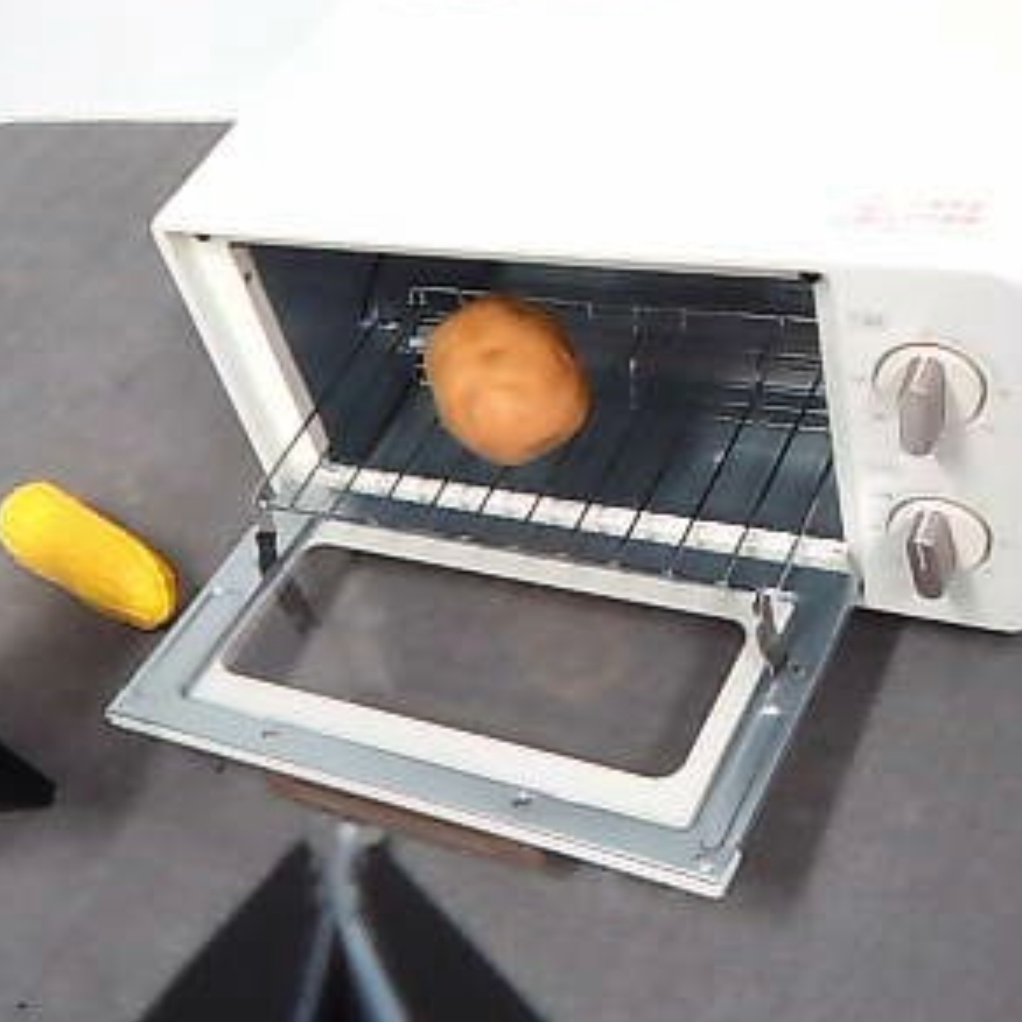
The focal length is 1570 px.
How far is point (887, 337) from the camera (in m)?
0.538
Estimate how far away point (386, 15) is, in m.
0.744
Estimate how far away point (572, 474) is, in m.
0.724
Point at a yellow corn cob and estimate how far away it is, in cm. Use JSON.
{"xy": [54, 533], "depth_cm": 81.9}
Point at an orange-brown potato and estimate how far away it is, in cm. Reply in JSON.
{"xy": [512, 400], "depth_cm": 64.6}
